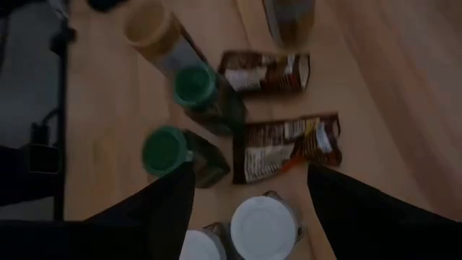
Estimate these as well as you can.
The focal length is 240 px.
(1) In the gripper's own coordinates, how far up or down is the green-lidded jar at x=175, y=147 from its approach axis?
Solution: down by 2.6 cm
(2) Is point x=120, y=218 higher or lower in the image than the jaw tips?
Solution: lower
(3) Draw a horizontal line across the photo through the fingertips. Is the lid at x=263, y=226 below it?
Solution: yes
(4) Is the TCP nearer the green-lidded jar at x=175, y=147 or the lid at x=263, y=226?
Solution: lid
